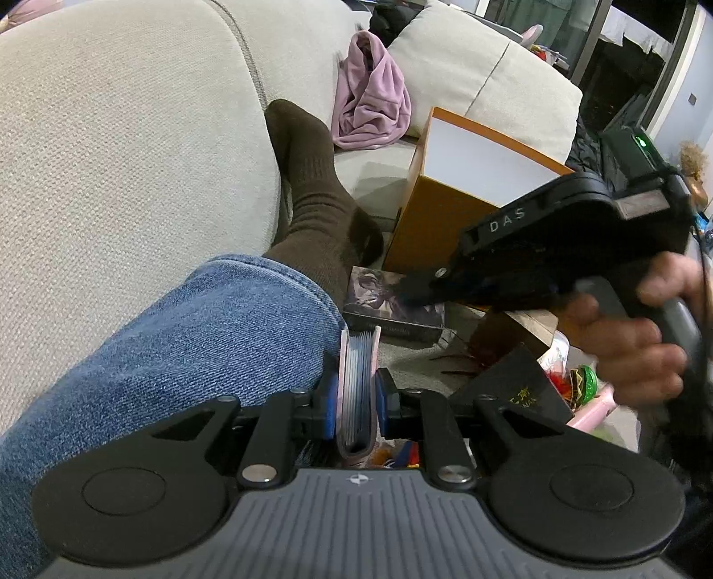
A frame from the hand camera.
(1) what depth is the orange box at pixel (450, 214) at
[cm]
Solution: Somewhere near 26.5 cm.
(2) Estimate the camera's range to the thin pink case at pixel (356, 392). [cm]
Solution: Roughly 14.2 cm from the viewpoint.
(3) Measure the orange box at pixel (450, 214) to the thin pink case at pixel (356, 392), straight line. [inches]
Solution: Just about 7.2 in.
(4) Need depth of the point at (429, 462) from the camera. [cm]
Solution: 6.4 cm from the camera.
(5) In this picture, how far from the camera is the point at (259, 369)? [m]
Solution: About 0.132 m.
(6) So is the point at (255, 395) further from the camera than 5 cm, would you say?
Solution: Yep.
